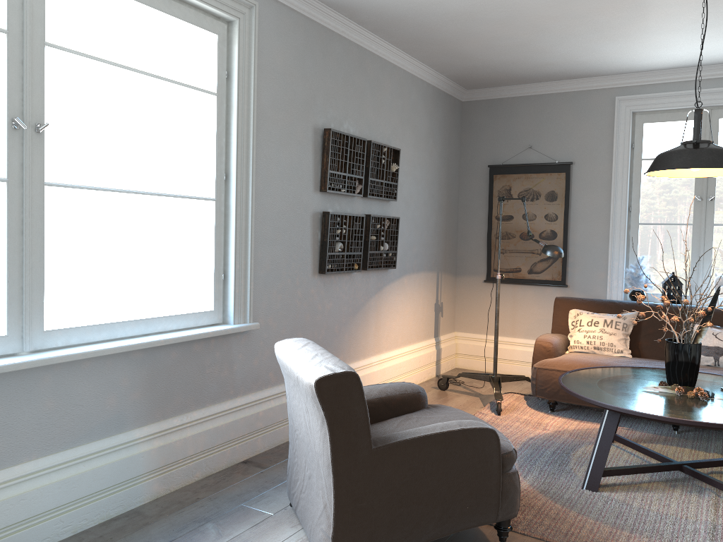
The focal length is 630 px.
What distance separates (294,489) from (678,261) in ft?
13.3

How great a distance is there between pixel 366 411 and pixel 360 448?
5.4 inches

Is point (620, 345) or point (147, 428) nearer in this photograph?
point (147, 428)

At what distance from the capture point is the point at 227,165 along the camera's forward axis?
344 cm

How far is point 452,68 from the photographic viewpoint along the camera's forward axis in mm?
5329

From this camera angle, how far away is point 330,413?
225cm

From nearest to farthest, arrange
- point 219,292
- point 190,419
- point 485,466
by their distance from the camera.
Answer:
point 485,466
point 190,419
point 219,292

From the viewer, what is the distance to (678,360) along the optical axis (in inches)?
132

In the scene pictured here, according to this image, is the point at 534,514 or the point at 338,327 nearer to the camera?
the point at 534,514

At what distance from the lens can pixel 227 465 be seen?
3422mm

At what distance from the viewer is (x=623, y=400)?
3161 millimetres

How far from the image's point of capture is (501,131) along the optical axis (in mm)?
6013

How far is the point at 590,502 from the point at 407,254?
8.78 feet

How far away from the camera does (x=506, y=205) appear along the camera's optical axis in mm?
5962

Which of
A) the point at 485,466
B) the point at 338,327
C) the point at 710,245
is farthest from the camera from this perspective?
the point at 710,245

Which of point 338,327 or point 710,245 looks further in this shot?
point 710,245

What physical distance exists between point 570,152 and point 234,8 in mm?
3505

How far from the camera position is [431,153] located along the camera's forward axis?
5639 mm

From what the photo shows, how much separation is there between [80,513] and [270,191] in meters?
1.94

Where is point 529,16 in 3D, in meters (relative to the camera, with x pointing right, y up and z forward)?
(1.09, 1.63, 4.07)

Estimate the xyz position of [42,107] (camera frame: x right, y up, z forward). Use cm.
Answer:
(-128, 64, 250)

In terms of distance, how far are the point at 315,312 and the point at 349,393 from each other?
1925mm

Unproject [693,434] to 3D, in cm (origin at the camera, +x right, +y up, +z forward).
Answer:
(223, -113, 421)
